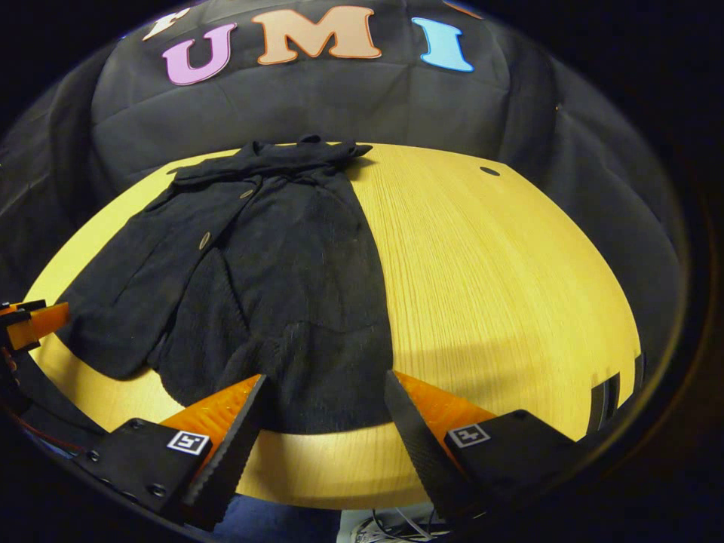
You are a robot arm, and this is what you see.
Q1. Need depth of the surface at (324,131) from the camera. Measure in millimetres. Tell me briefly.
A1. The surface at (324,131) sits about 642 mm away.

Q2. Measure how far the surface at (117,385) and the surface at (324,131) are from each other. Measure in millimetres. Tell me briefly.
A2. 806 mm

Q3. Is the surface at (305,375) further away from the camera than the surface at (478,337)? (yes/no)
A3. No.

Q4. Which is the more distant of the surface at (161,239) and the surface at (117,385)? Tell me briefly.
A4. The surface at (161,239) lies farther out.

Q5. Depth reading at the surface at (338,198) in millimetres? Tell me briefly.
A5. Roughly 317 mm from the viewpoint.

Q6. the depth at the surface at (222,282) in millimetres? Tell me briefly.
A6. Close to 189 mm.

